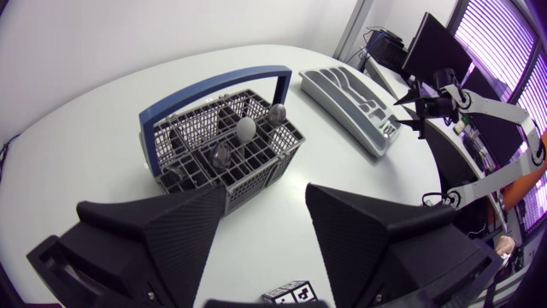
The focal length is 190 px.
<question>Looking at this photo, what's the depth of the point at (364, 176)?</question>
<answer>44.0 centimeters</answer>
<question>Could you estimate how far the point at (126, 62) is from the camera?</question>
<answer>47.2 centimeters</answer>
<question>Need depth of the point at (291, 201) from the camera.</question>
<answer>35.9 centimeters</answer>
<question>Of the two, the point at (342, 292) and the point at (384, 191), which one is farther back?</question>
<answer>the point at (384, 191)</answer>
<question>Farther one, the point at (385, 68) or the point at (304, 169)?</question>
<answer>the point at (385, 68)</answer>
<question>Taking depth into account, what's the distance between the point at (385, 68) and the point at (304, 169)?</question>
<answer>121.6 centimeters</answer>
